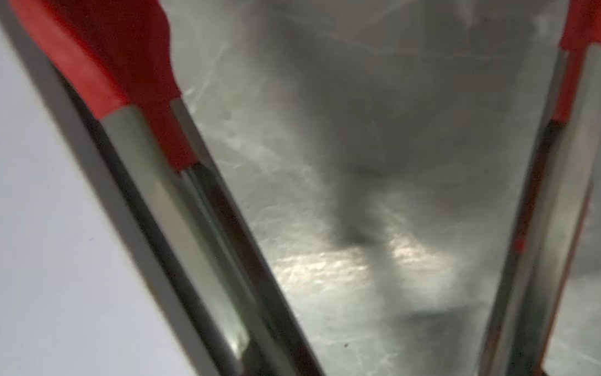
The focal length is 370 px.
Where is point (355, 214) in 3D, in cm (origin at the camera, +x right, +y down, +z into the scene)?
(1.8, 0.7, 11.3)

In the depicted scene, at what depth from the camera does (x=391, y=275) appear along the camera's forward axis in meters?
0.116

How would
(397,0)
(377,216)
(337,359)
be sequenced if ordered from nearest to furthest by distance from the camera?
1. (397,0)
2. (377,216)
3. (337,359)

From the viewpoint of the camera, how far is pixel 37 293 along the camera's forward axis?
0.166 m

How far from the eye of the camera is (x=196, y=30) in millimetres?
110

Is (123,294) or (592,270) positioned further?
(123,294)

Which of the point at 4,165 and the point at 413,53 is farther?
the point at 4,165

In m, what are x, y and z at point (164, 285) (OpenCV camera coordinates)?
(-0.042, 0.029, 0.137)

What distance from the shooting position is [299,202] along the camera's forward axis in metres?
0.118

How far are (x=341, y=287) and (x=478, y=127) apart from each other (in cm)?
6.6

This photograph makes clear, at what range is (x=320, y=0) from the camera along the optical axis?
9.5cm

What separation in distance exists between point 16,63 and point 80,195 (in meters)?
0.041

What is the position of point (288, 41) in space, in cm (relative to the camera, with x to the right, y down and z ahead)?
(-0.2, -3.7, 10.2)

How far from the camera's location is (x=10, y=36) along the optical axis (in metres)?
0.118

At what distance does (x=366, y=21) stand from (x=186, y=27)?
5.1 centimetres

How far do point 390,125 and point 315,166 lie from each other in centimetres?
2.5

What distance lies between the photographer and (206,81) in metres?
0.114

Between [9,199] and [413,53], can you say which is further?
[9,199]

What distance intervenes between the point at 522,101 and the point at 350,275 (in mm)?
72

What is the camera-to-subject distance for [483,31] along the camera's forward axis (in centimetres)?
8.3

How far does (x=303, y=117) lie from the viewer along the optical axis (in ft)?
0.353

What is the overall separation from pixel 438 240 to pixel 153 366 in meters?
0.119

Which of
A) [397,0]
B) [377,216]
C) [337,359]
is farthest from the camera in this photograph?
[337,359]
